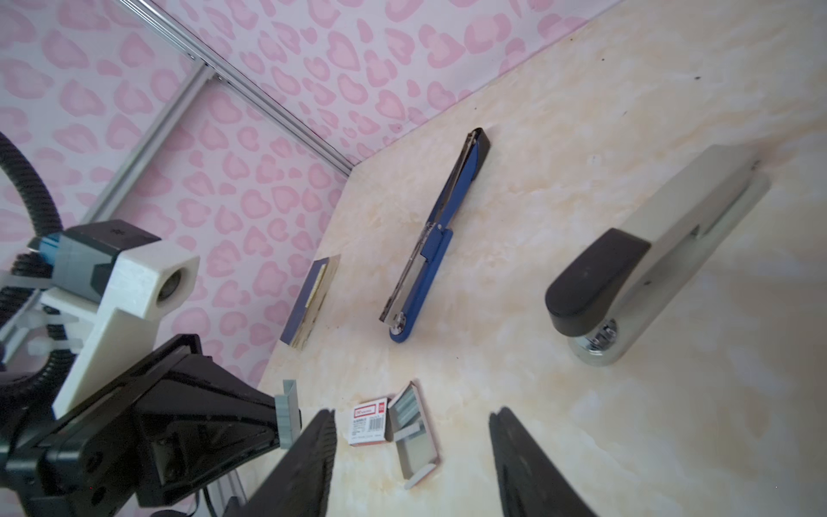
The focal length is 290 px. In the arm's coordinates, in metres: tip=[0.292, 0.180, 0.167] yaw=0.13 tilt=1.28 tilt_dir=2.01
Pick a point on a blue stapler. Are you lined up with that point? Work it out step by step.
Blue stapler: pixel (430, 241)
Going straight down, the gripper lands at: (588, 465)
Offset right in the picture: about -0.098 m
Offset up in the picture: about 0.230 m
Picture right, in the arm's axes = (cos(yaw), sin(yaw)) = (cos(0.13), sin(0.13)) = (0.992, 0.130)
Picture up, in the arm's axes = (-sin(yaw), cos(yaw)) = (-0.130, 0.992)
Move = offset right * picture right + offset up * picture up = -0.098 * (0.992, 0.130) + 0.230 * (-0.130, 0.992) = (-0.127, 0.215) m
New position = tip + move = (0.292, 0.180) + (-0.127, 0.215) = (0.165, 0.395) m
Length of the move = sqrt((-0.127)^2 + 0.215^2) = 0.250 m
Lined up (within 0.02 m)? 0.250 >= 0.02, so no
